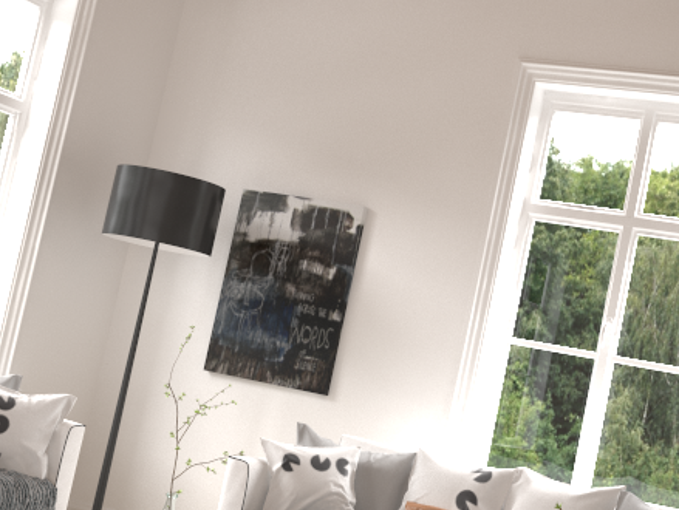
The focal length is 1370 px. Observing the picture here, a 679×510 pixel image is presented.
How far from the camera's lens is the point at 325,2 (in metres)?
6.86

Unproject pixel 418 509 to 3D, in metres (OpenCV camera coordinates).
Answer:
(0.30, 0.98, 5.26)

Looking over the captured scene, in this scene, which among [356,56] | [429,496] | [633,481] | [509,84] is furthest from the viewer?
[356,56]

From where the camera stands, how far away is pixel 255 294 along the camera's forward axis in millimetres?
6716

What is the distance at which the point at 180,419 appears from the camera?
684 cm

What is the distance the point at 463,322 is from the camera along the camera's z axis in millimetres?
6213

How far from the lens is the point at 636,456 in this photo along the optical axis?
5.93 metres

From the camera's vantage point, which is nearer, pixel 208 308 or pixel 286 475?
pixel 286 475

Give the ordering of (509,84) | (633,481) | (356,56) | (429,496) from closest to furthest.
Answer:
(429,496)
(633,481)
(509,84)
(356,56)

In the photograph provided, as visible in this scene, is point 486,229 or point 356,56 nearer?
point 486,229

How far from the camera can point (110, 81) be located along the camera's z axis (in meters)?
6.86

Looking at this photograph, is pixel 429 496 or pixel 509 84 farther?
pixel 509 84

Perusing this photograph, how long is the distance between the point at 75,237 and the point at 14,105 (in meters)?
0.68

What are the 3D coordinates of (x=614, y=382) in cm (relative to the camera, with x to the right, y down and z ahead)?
(123, 57, 604)

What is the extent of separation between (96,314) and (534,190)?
2287 mm

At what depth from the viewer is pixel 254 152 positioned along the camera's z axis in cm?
691

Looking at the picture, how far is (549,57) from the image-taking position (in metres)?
6.24

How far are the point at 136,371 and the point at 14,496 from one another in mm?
1864

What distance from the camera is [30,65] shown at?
21.8ft

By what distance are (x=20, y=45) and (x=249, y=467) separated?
8.19 feet

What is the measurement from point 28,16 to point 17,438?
88.0 inches

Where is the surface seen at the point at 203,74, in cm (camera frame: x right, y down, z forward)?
(-68, -92, 714)

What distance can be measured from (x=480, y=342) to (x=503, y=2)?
1.60 meters
